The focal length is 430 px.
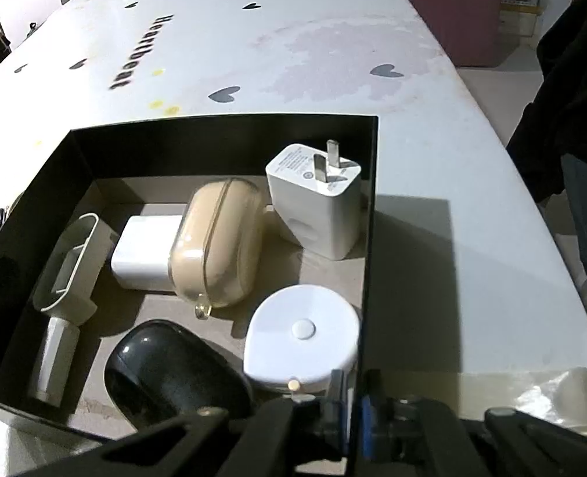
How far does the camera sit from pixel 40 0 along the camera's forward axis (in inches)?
65.03

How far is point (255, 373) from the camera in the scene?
18.1 cm

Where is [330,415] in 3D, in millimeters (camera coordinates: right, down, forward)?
(8, 42, 97)

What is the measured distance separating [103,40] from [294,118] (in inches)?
19.19

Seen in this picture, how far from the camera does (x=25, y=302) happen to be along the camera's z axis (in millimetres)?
212

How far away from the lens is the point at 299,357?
7.24 inches

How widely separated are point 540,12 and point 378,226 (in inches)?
86.00

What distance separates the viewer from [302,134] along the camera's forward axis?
227 mm

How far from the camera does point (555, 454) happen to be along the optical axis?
5.5 centimetres

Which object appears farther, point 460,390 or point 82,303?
point 82,303

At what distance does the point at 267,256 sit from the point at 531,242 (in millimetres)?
157

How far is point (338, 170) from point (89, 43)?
1.781 feet

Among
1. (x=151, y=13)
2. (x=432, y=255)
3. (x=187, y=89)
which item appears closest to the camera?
(x=432, y=255)

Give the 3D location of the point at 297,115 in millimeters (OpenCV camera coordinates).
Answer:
(1, -64, 221)

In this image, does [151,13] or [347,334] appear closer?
[347,334]

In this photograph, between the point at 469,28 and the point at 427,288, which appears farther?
the point at 469,28

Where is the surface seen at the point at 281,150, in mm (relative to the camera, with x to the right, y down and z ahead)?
(-7, -49, 238)

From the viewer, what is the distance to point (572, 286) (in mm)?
207

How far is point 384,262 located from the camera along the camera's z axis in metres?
0.235

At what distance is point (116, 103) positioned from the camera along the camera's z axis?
0.399 metres

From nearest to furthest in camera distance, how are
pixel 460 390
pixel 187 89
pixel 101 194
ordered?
pixel 460 390 < pixel 101 194 < pixel 187 89

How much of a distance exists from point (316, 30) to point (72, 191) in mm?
327

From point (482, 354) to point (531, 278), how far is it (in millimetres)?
59
